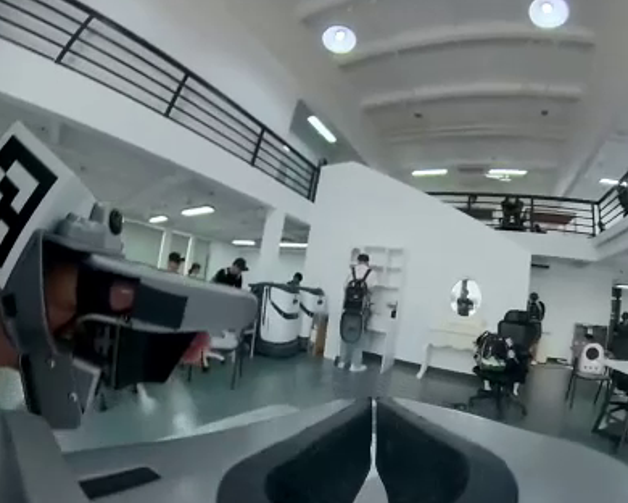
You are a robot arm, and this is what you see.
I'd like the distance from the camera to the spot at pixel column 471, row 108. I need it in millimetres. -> ~4656 millimetres
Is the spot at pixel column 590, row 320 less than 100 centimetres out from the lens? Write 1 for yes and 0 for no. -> 0
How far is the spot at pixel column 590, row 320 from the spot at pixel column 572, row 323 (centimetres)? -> ~44.5 centimetres
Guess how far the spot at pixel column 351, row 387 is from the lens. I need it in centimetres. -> ~237.8 centimetres
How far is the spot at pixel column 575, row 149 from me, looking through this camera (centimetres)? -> ~342.8 centimetres
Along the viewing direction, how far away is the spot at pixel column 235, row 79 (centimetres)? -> ~365.4 centimetres
